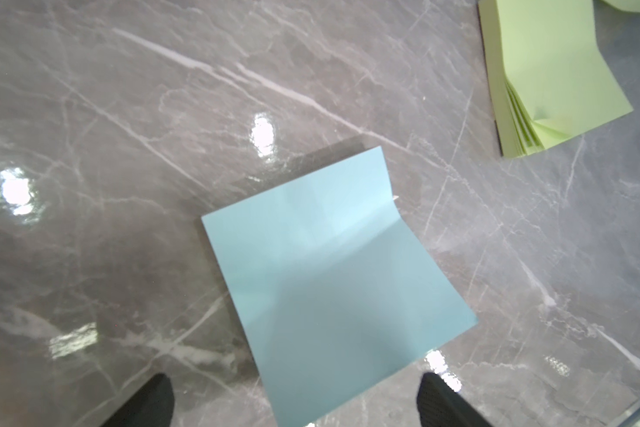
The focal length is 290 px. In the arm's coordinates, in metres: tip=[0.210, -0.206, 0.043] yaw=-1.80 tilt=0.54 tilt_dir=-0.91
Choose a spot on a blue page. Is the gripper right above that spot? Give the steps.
Blue page: pixel (308, 319)
Where the gripper would land: (296, 386)
Error right in the image ≈ 0.008 m
Error up in the image ≈ 0.016 m
Image right, in the arm's axes = (cos(yaw), sin(yaw)) = (cos(-1.80), sin(-1.80)) = (-0.227, -0.974)
Image up, in the arm's axes = (-sin(yaw), cos(yaw)) = (0.974, -0.227)
Move = error right · image right + error up · image up = 0.008 · (-0.227, -0.974) + 0.016 · (0.974, -0.227) = (0.014, -0.011) m
Target = tip + move = (0.210, -0.206) + (0.014, -0.011) = (0.224, -0.217) m
Length of the move = √(0.014² + (-0.011)²) = 0.018 m
Lined up (within 0.02 m)? 0.018 < 0.02, so yes
